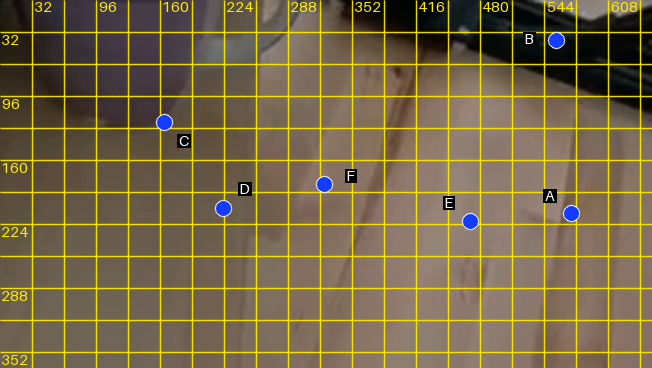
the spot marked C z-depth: 0.365 m
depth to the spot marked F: 0.562 m
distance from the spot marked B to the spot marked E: 0.207 m
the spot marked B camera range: 0.680 m
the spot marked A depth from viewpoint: 0.588 m
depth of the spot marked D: 0.339 m
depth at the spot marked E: 0.565 m
